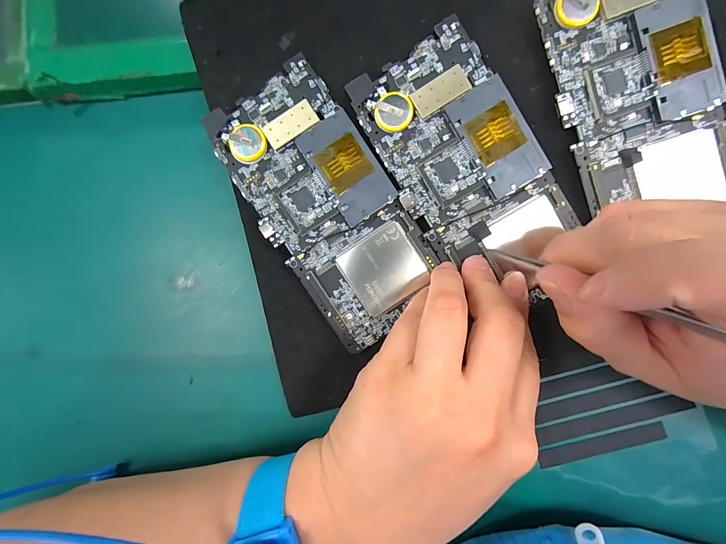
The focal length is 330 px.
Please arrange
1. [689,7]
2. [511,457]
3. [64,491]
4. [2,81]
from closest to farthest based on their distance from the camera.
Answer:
[511,457]
[689,7]
[64,491]
[2,81]

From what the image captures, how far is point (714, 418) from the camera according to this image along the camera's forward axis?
0.179m

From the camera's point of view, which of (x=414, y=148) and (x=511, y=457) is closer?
(x=511, y=457)

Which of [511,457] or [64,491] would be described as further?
[64,491]

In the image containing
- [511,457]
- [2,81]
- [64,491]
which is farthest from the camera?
[2,81]

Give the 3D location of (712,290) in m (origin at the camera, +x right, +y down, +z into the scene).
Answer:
(0.084, 0.004, 0.079)

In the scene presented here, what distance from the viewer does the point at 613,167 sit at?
0.172 m

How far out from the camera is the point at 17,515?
6.16 inches

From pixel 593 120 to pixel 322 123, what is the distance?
5.61 inches

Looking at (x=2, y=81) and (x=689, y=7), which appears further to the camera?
(x=2, y=81)

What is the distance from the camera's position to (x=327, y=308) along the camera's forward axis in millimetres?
184

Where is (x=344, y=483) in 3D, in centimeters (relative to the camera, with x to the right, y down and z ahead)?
(-0.7, 8.4, 12.9)

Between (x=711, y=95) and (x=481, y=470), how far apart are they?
20.9cm

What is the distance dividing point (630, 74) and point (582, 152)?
4.3cm

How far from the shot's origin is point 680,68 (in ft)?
0.529

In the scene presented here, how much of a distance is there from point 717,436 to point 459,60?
0.247 meters

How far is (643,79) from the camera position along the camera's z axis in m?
0.165

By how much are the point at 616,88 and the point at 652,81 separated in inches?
0.61

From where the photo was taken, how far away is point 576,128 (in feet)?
0.564

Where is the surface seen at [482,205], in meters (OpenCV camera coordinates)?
(0.065, -0.037, 0.178)

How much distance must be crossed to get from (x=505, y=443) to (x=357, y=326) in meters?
0.092

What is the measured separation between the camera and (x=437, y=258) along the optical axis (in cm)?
18.3

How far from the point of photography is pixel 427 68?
0.571 ft
